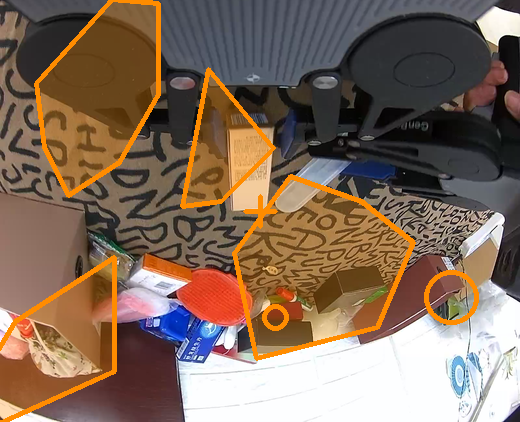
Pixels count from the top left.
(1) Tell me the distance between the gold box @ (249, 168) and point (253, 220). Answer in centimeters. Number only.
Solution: 12.0
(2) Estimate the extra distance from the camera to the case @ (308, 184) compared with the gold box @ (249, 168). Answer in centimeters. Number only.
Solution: 7.1
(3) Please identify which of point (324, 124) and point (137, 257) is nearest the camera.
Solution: point (324, 124)
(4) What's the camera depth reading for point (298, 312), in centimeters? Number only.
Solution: 39.0
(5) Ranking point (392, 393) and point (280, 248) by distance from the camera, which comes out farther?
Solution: point (392, 393)
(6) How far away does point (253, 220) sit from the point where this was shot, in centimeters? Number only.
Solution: 25.7
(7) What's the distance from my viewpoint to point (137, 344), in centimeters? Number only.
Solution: 37.5
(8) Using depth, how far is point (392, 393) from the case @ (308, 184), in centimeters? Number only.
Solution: 73.3
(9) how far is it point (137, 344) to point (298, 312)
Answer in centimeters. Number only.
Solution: 31.0
